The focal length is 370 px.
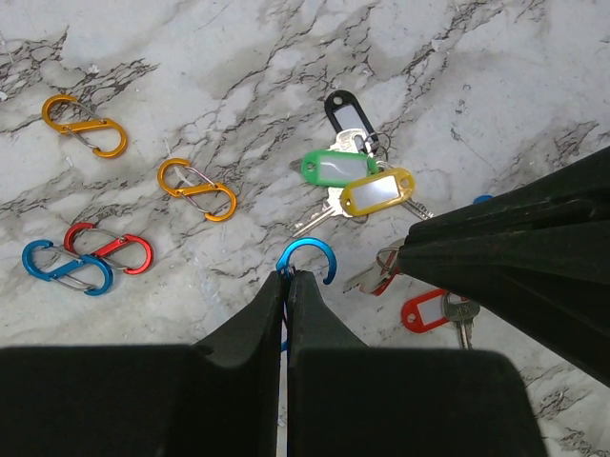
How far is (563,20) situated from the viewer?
0.273 metres

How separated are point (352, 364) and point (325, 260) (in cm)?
20.0

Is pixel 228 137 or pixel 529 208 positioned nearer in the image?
pixel 529 208

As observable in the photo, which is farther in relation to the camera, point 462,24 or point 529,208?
point 462,24

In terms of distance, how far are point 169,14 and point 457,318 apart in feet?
0.875

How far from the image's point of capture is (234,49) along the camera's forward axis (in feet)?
0.787

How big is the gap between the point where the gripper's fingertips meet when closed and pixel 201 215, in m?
0.100

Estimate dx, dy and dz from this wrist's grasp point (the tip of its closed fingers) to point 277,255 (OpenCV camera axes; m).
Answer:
(-0.012, -0.005, 0.080)

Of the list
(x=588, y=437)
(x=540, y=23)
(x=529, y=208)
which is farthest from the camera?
(x=540, y=23)

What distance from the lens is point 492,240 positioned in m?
0.092

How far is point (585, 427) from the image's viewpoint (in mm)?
241

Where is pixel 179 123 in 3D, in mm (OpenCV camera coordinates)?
(-80, -68, 230)

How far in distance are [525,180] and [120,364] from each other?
0.281 m

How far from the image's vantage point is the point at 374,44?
0.252m

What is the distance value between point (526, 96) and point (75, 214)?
307 mm

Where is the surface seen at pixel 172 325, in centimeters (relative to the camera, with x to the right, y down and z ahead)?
(-8.0, 5.3, 21.7)

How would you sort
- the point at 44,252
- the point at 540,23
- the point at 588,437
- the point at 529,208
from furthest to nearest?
the point at 540,23 > the point at 588,437 > the point at 44,252 > the point at 529,208

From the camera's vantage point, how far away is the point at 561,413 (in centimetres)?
24.0

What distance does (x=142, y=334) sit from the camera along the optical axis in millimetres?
215

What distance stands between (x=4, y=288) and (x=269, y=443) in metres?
0.212

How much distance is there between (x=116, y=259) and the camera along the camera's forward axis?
217mm

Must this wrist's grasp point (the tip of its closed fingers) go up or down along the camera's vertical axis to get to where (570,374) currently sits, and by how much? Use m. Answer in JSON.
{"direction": "down", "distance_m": 0.075}

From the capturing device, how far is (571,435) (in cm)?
23.9

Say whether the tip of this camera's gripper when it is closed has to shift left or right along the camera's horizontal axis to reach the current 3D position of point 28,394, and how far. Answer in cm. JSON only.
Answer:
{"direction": "left", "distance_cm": 1.6}

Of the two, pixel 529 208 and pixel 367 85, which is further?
pixel 367 85

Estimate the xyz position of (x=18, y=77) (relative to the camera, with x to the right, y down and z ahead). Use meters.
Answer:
(-0.174, -0.094, 0.222)

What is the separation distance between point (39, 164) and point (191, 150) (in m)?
0.088
